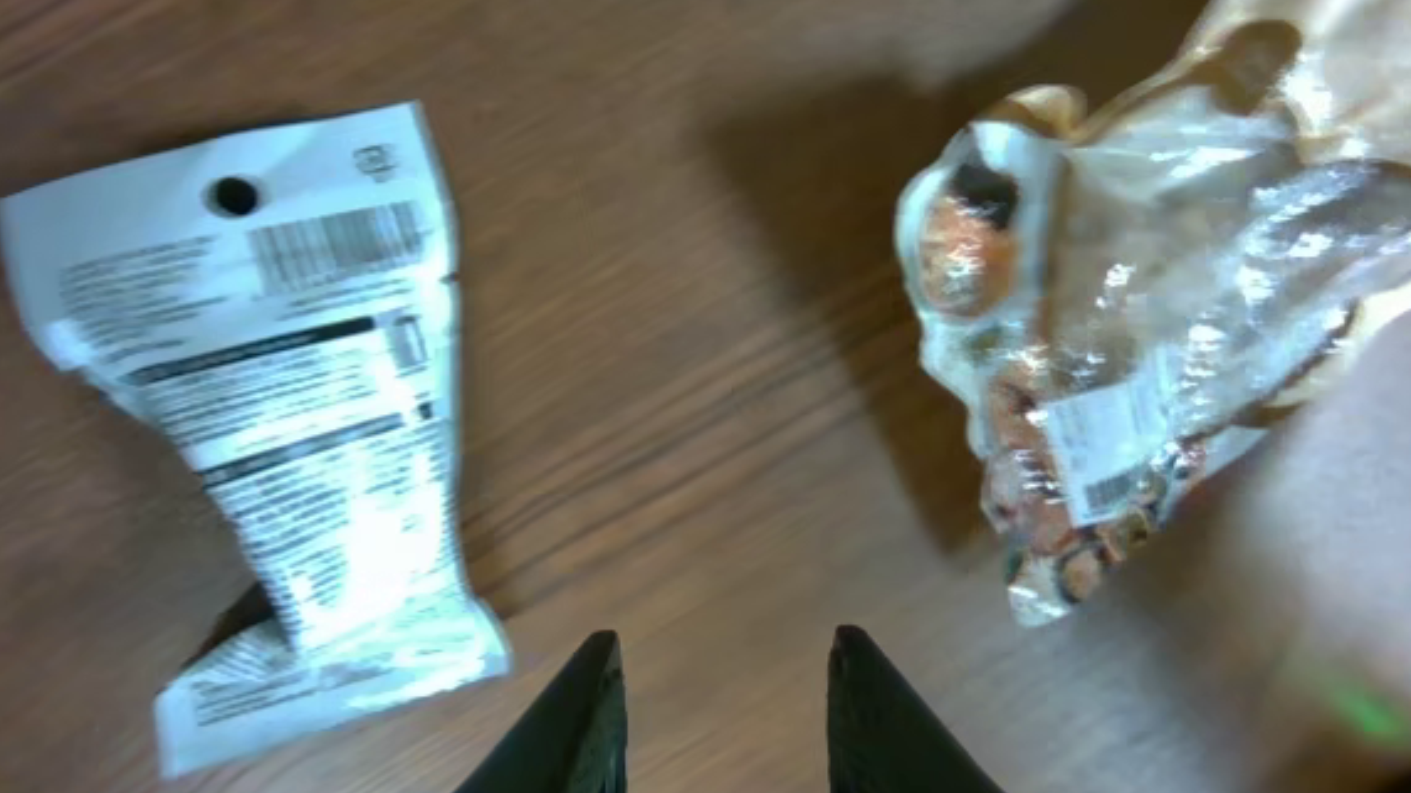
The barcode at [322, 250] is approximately 13 mm in width.
